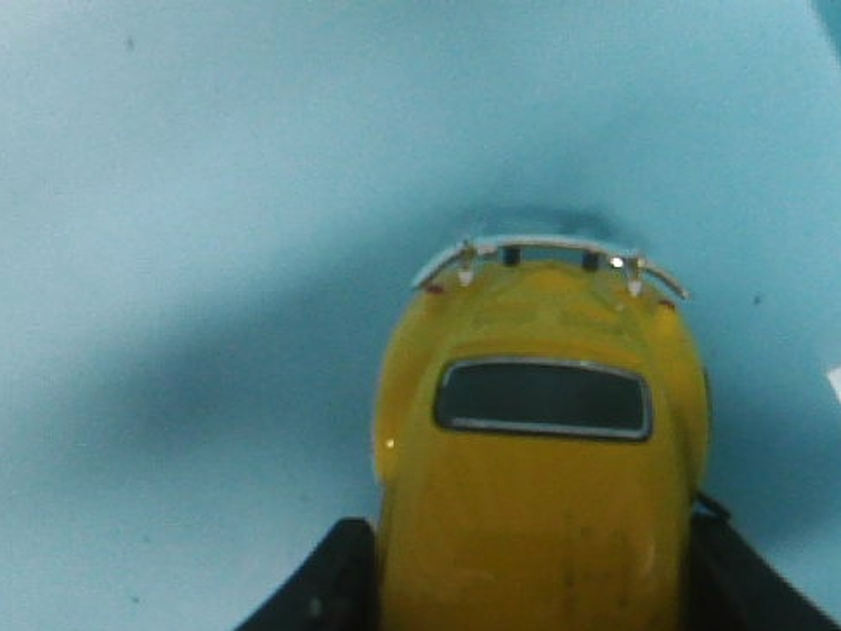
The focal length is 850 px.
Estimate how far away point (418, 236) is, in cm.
14.4
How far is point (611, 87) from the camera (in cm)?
14.3
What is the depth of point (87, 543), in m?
0.148
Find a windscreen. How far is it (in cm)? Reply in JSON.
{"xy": [550, 397], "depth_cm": 10.6}
